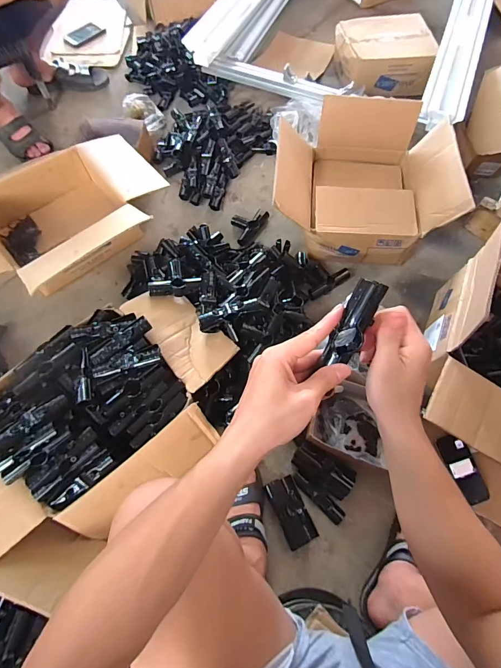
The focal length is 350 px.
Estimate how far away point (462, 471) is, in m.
0.770
